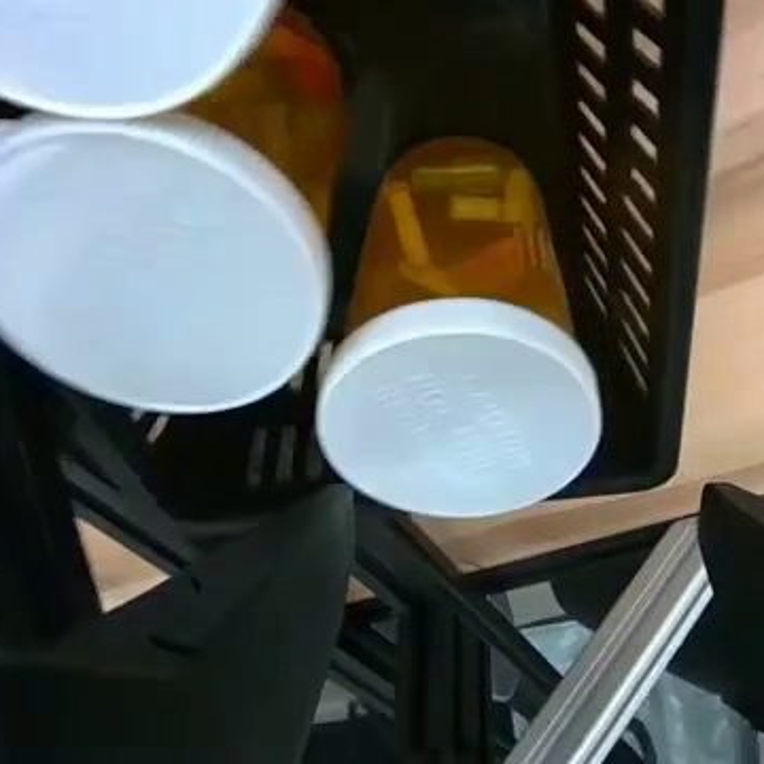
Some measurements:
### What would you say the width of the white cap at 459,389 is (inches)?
1.7

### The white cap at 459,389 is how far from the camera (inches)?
4.0

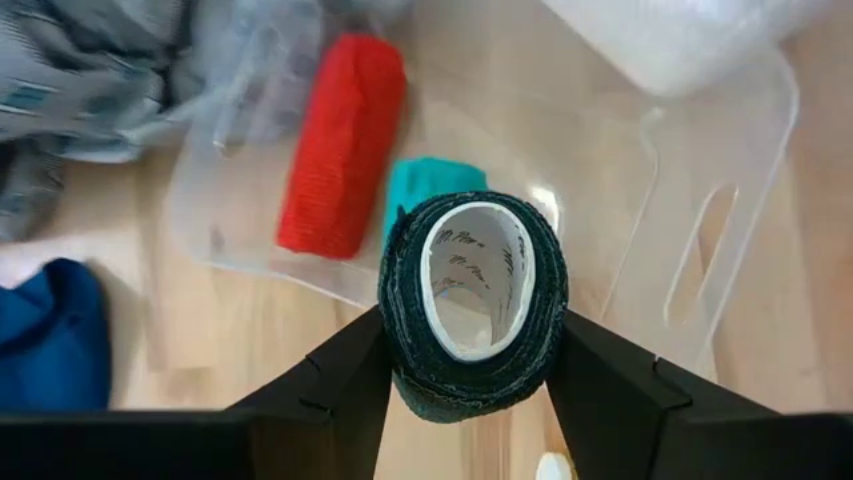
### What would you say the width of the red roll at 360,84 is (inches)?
1.6

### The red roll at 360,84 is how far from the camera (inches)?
7.7

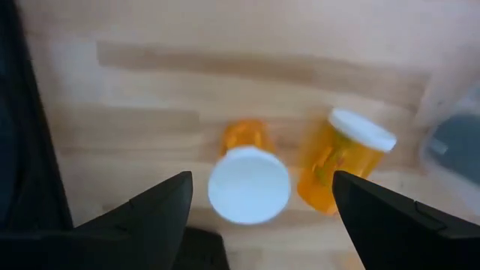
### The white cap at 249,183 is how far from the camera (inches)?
5.2

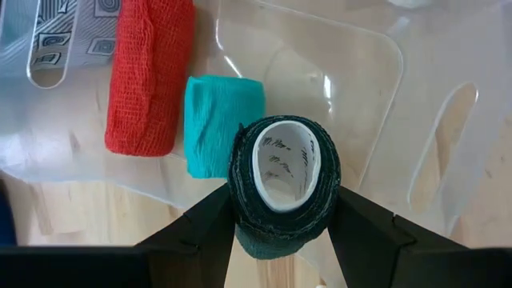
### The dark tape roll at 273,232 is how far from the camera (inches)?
3.2

